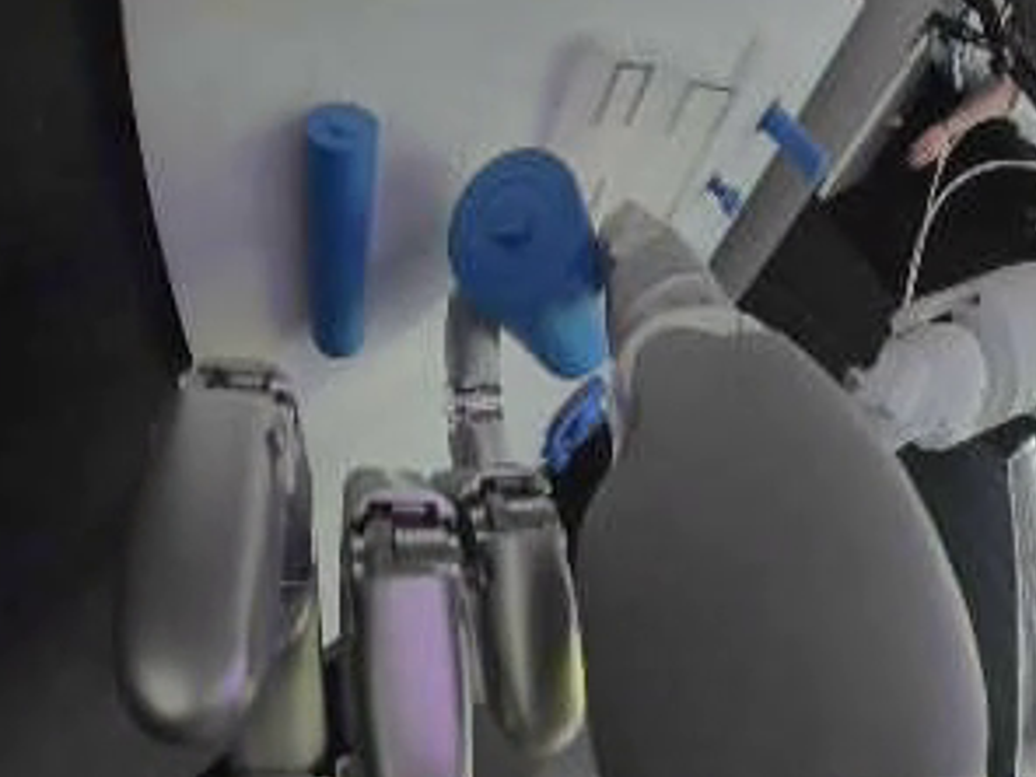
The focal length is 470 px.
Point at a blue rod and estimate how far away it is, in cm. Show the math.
Position in the image: (341, 229)
Edge pixels: (341, 103), (341, 358)
Size in the image = 358 - 103 = 255 px
True size: about 4.8 cm
Distance from the camera = focal length * true size / size in the image = 470 * 4.8 / 255 = 8.8 cm
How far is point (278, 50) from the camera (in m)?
0.063
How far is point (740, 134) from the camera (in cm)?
23.9
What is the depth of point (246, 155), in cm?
7.1
